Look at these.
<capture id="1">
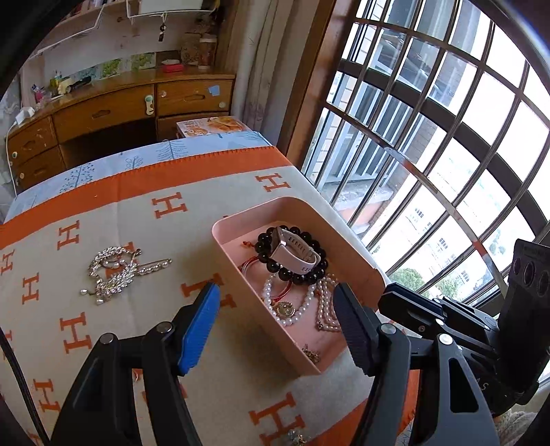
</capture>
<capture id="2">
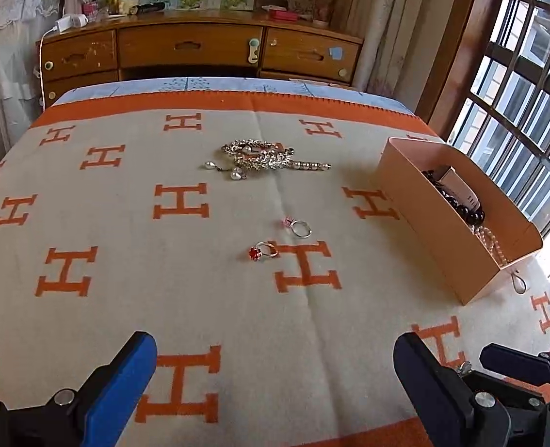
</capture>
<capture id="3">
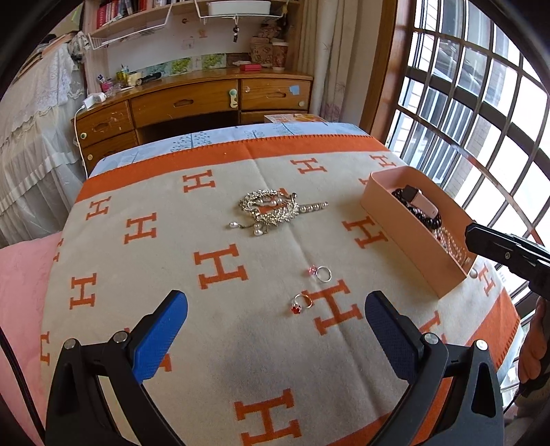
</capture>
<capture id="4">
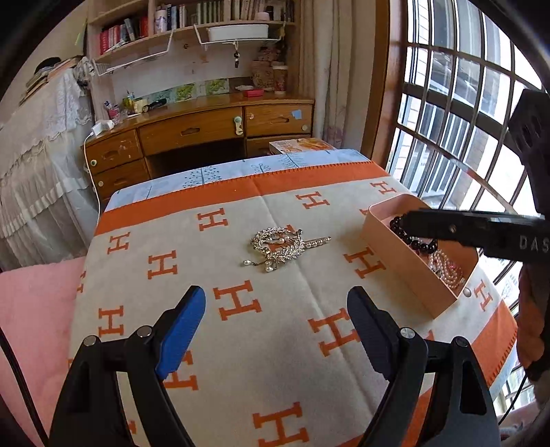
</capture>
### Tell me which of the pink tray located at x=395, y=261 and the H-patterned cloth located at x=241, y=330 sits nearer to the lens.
the H-patterned cloth

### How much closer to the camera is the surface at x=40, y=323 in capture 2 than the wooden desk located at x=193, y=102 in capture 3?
59.9cm

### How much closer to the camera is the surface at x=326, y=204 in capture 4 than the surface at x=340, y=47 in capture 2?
54.5cm

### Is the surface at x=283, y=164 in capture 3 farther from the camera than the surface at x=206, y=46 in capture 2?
no

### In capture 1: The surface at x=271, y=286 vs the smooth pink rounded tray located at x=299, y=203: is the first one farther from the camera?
no

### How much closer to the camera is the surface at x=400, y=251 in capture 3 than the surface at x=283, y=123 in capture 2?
14.6cm

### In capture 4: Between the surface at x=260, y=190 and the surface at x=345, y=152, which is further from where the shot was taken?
the surface at x=345, y=152

